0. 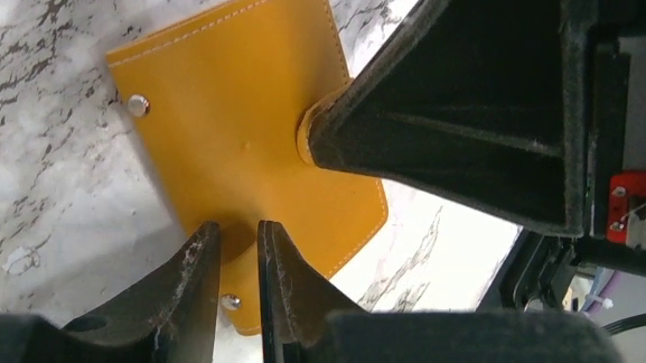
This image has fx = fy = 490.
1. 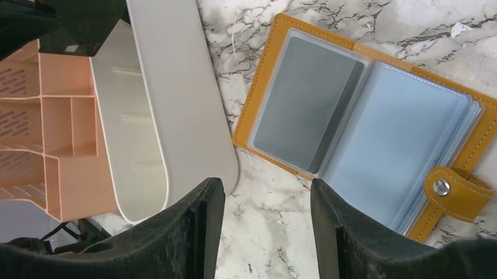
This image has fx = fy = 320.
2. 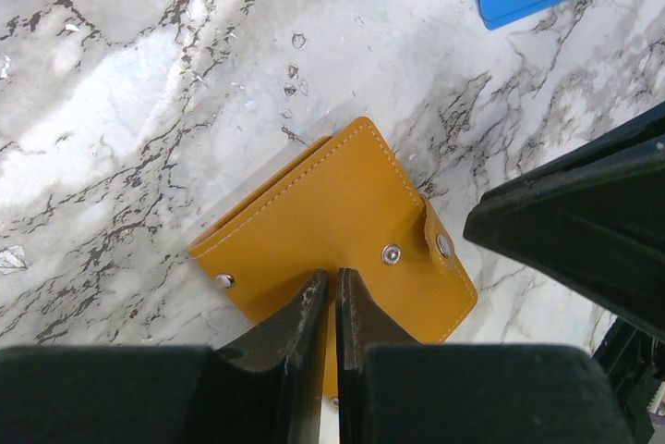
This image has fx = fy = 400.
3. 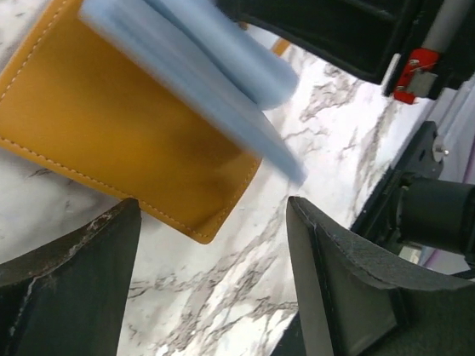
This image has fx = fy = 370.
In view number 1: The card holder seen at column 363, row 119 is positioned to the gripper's right.
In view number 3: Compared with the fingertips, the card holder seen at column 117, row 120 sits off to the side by 3.9 cm left.
